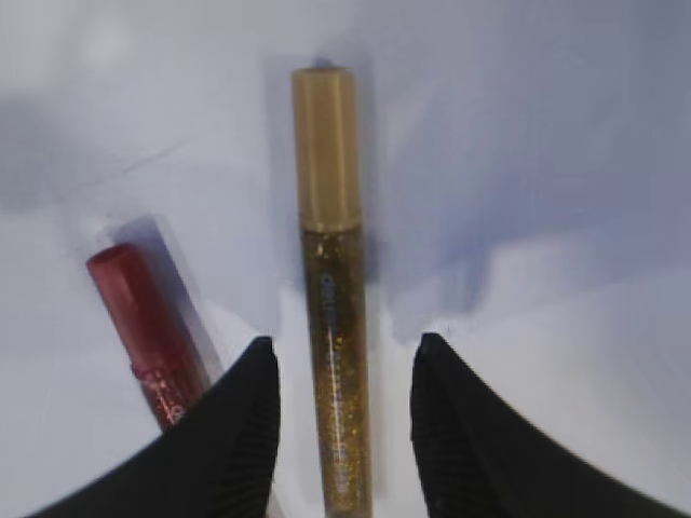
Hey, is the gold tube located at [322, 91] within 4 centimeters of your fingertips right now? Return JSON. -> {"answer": false}
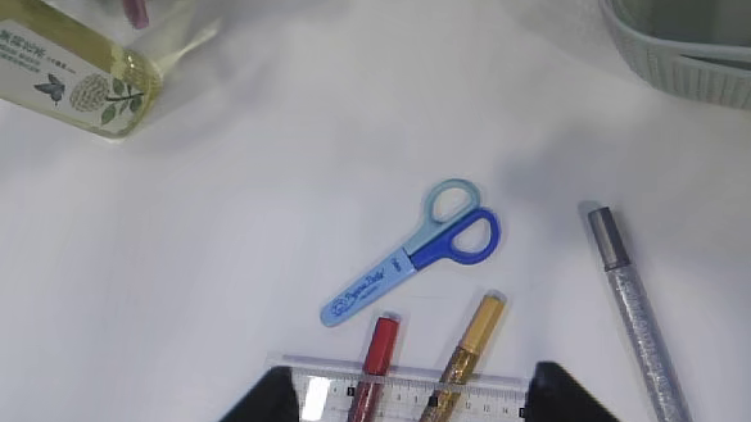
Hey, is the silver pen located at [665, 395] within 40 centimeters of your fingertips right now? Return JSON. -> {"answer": true}
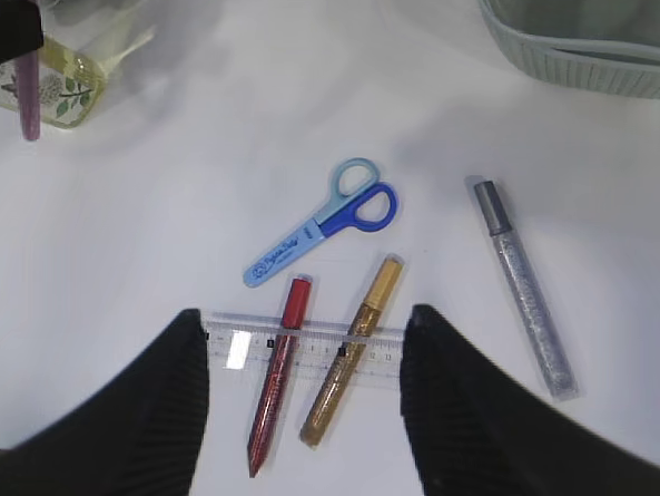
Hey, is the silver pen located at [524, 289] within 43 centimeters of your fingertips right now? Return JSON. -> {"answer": true}
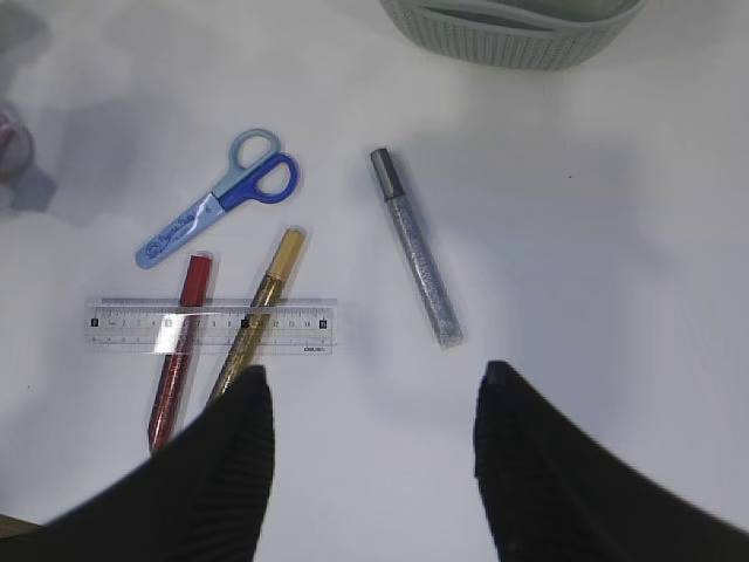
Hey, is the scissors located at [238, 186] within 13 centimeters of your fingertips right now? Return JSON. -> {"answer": false}
